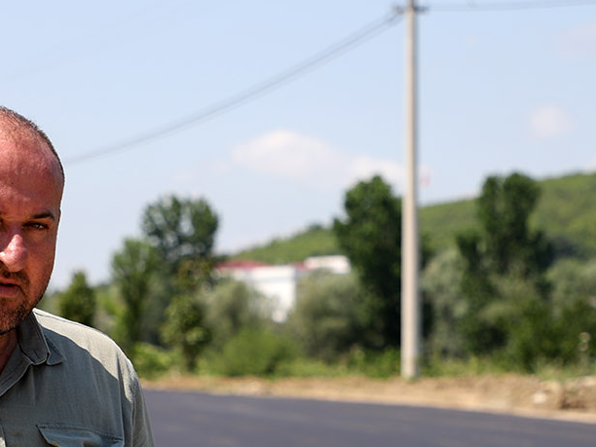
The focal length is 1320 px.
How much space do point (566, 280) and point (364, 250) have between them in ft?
29.8

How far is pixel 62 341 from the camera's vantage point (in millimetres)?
2557

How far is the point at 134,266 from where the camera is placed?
50960mm

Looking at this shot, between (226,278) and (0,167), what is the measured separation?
5901 centimetres

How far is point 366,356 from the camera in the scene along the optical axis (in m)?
42.1

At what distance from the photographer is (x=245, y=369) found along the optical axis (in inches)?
1508

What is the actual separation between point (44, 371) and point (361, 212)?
5074 centimetres

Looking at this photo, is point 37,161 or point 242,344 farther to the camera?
point 242,344

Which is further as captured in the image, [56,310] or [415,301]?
[56,310]

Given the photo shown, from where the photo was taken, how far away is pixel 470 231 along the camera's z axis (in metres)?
51.5

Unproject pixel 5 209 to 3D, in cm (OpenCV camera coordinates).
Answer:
(-52, -2, 237)

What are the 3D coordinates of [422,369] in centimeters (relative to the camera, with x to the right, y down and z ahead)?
(314, 369, 3324)

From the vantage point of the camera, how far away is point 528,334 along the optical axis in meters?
31.6

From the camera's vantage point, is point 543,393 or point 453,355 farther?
point 453,355

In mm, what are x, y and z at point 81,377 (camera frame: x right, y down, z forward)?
(-414, 294, 2518)

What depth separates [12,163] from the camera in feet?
7.81

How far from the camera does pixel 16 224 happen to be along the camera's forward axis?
238cm

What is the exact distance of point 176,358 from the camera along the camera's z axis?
46.2m

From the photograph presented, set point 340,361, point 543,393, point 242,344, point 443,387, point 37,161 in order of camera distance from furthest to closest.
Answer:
point 340,361 → point 242,344 → point 443,387 → point 543,393 → point 37,161

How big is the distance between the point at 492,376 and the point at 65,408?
27532 millimetres

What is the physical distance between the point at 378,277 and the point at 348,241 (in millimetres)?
1933

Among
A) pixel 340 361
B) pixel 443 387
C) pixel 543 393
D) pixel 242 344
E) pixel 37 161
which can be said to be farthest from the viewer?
pixel 340 361

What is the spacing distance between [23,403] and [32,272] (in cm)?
25
